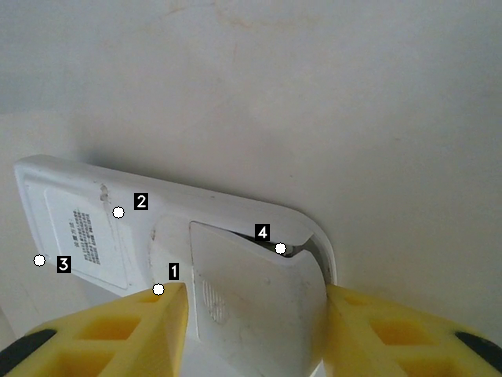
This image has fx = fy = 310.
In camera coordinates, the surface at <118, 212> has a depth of 11 cm.
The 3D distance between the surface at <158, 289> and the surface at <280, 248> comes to 4 cm.
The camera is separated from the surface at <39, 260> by 27 cm.
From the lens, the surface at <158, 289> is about 9 cm away.
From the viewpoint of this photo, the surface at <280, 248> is 8 cm away.
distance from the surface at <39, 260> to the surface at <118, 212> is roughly 22 cm
